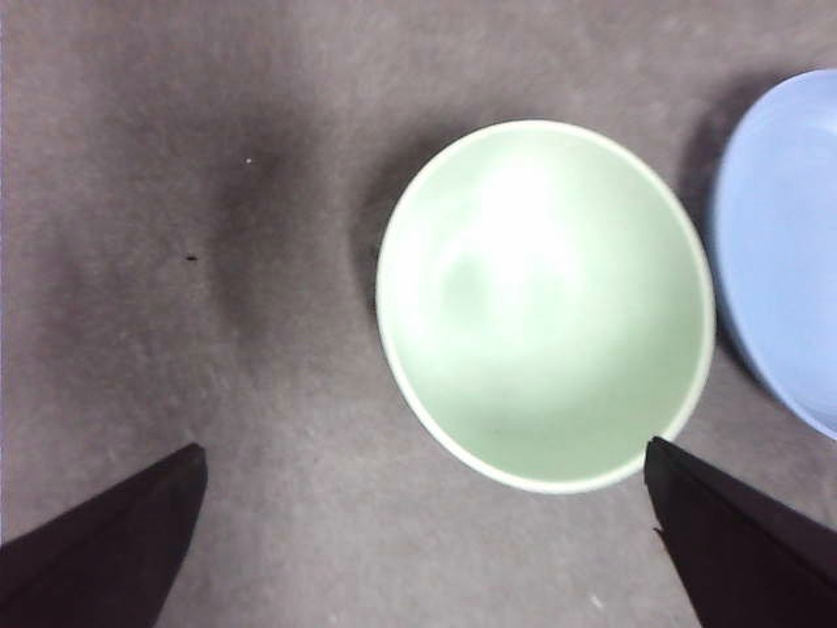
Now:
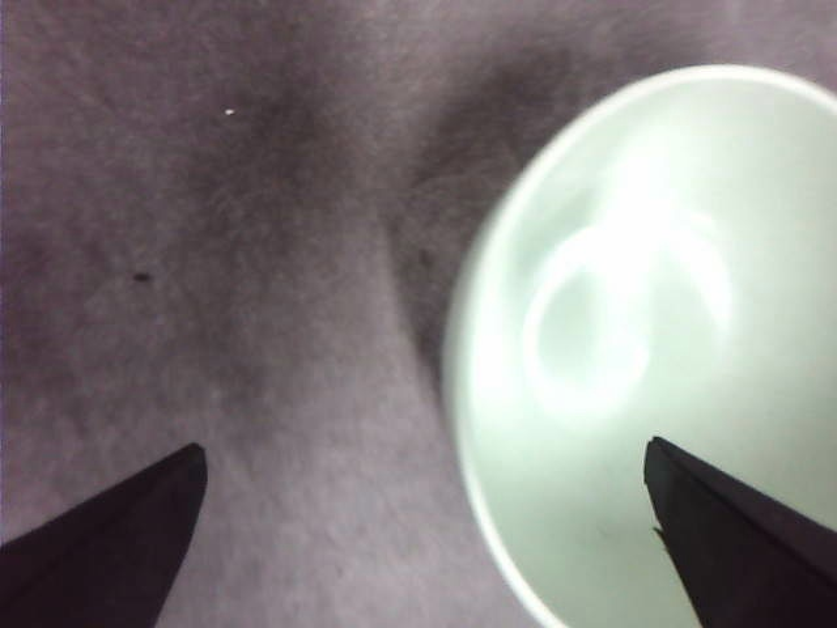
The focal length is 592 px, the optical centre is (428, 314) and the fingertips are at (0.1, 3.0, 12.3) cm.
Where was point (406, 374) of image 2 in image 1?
[361, 327]
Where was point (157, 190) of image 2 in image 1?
[203, 205]
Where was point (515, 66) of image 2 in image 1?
[431, 134]
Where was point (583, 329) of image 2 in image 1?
[475, 293]
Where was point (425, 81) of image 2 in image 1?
[372, 143]
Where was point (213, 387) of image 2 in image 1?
[233, 329]
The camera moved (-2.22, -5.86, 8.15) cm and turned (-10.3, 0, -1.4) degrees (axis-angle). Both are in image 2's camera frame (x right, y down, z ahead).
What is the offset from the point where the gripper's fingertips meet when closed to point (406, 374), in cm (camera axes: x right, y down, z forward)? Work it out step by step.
Match in image 1: (361, 327)
Lens distortion: small
Corrected for the turn = (361, 327) rotated by (10.3, 0, 1.4) degrees = (361, 218)
Shift in y = 218 - 374 = -156 px
Pixels from centre = 218 - 314 = -96 px
Depth = (focal length · move down - pixels from centre · move ahead) / shift = (592 · (-5.86) - (-96) · 8.15) / (-156) = (-3469.12 - (-782.4)) / (-156) = -2686.72 / (-156) = 17.2 cm
Right of the camera = (x - centre x) · depth / focal length = (406 - 428) · 17.2 / 592 = -0.6 cm
Down from the camera = (y - centre y) · depth / focal length = (374 - 314) · 17.2 / 592 = 1.7 cm
Offset = (right, down, depth) - fingertips = (-0.6, 1.7, 17.2) - (0.1, 3.0, 12.3) = (-0.7, -1.3, 4.9) cm
Between the fingers? no
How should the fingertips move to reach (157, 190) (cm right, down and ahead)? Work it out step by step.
Match in image 1: (203, 205)
Lens distortion: small
Corrected for the turn = (203, 205) rotated by (10.3, 0, 1.4) degrees = (195, 84)
Shift in y = 84 - 190 = -106 px
Pixels from centre = 84 - 314 = -230 px
Depth = (focal length · move down - pixels from centre · move ahead) / shift = (592 · (-5.86) - (-230) · 8.15) / (-106) = (-3469.12 - (-1874.5)) / (-106) = -1594.62 / (-106) = 15.0 cm
Right of the camera = (x - centre x) · depth / focal length = (157 - 428) · 15.0 / 592 = -6.9 cm
Down from the camera = (y - centre y) · depth / focal length = (190 - 314) · 15.0 / 592 = -3.1 cm
Offset = (right, down, depth) - fingertips = (-6.9, -3.1, 15.0) - (0.1, 3.0, 12.3) = (-7.0, -6.1, 2.7) cm
Between the fingers? no
